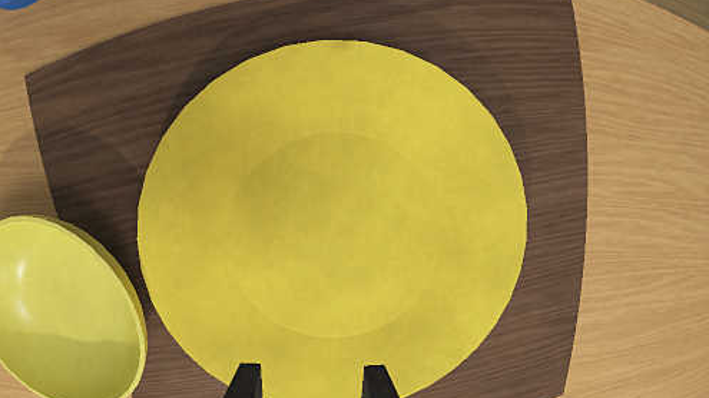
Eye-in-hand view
[request] Looking down from my wrist, is the bowl at (58, 311) off to my left?
Options: Yes | No
[reply] Yes
[request] How much do the fingers need to go left or right to get in line with the plate at (333, 222)?
[reply] 11 mm to the right
[request] Which vertical way does the arm shift, in its camera's picture, to aim straight at the plate at (333, 222)?
Options: down | up
[reply] up
[request] Identify whether point (185, 5) is left or right of the gripper in the image.
Options: left | right
[reply] left
[request] To get my fingers lined up with point (569, 86), which way and how far do I move sideways?
Options: 161 mm to the left | 161 mm to the right
[reply] 161 mm to the right
[request] How much does the wrist need to advance for the fingertips to be even with the plate at (333, 222)?
Options: 116 mm | 62 mm | 219 mm
[reply] 116 mm
